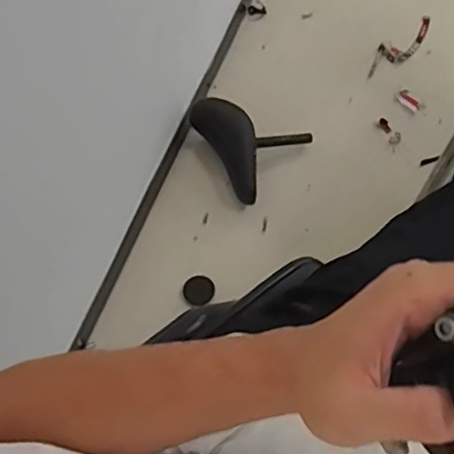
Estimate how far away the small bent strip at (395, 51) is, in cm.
136.9
